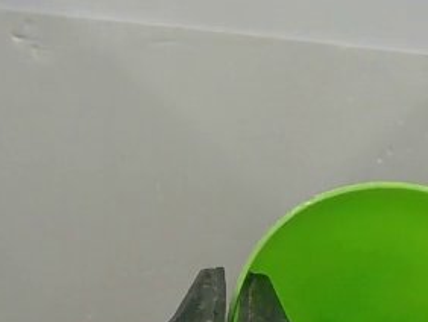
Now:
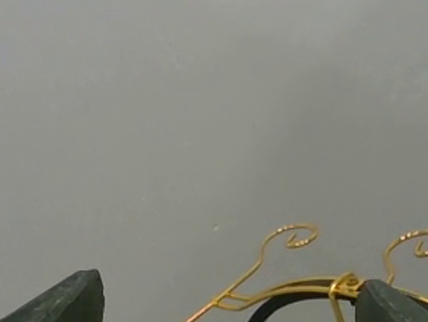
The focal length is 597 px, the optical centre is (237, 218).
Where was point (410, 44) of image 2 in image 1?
hidden
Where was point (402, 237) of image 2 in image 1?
out of view
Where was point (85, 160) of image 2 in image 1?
[41, 267]
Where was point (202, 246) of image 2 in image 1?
out of view
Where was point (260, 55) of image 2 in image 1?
[239, 204]
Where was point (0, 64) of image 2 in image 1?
out of view
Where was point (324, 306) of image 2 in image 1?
out of view
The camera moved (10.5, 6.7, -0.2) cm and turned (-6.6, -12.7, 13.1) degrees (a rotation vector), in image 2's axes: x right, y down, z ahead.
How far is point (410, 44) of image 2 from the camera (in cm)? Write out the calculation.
In image 1: hidden, so can't triangulate
Estimated depth ≈ 64.9 cm
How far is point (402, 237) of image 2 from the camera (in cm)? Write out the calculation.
In image 1: out of view, so can't triangulate
Estimated depth ≈ 71.1 cm
